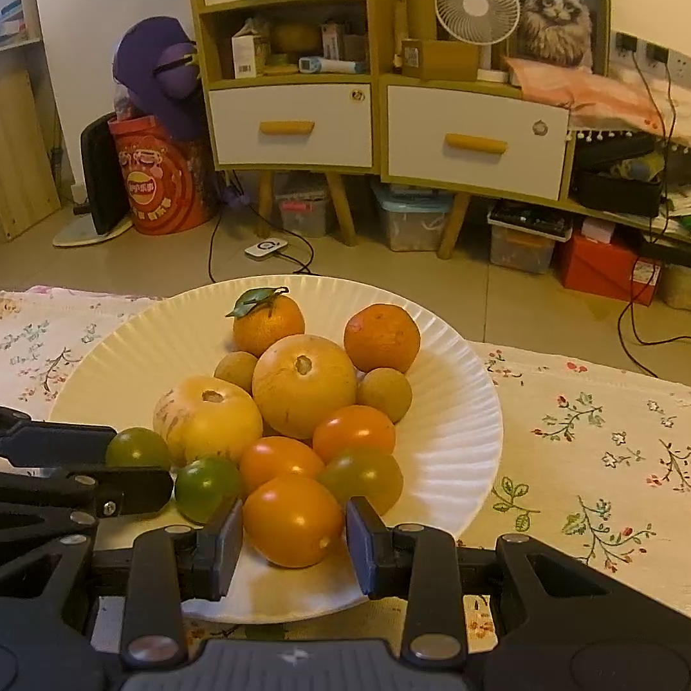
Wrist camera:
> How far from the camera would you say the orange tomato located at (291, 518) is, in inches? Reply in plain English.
The orange tomato located at (291, 518) has a depth from the camera of 6.2 in.
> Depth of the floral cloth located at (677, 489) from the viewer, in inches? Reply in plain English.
The range from the camera to the floral cloth located at (677, 489) is 7.4 in.
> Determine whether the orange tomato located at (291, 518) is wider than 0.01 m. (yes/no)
yes
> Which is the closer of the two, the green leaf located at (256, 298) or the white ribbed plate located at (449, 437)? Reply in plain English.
Of the green leaf located at (256, 298) and the white ribbed plate located at (449, 437), the camera is closer to the white ribbed plate.
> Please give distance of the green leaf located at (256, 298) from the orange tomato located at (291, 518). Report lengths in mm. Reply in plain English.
The segment joining the green leaf located at (256, 298) and the orange tomato located at (291, 518) has a length of 127 mm.
